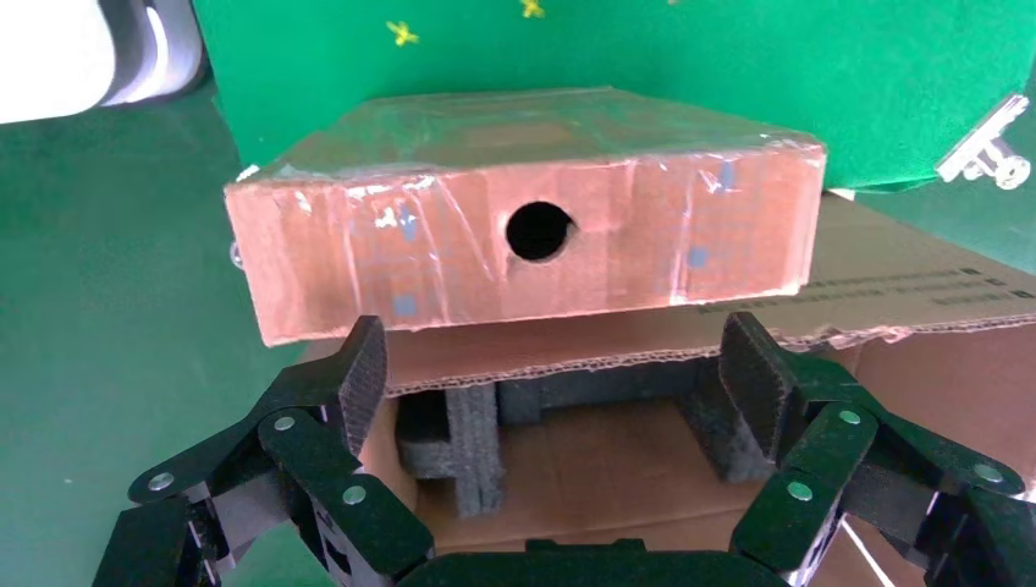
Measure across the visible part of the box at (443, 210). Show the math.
True size ≈ 18.4 cm
Opposite edges: (235, 231), (822, 174)
Size in the image = √((822 − 235)² + (231 − 174)²) = 590 px
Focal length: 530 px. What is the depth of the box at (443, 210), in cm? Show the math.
Distance = focal length × true size ÷ size in the image = 530 × 18.4 ÷ 590 = 16.5 cm
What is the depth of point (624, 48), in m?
0.363
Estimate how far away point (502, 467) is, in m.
0.465
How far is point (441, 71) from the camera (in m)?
0.366
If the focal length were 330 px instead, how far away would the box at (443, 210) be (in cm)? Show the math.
Distance = focal length × true size ÷ size in the image = 330 × 18.4 ÷ 590 = 10.3 cm
